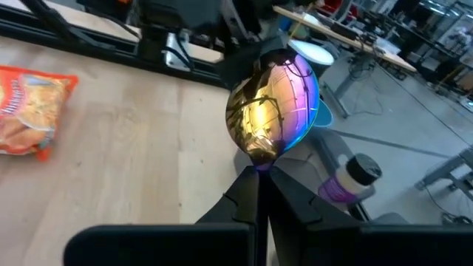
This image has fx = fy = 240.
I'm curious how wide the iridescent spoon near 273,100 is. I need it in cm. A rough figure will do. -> About 5 cm.
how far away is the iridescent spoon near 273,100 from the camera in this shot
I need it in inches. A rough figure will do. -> It's 4 in away.
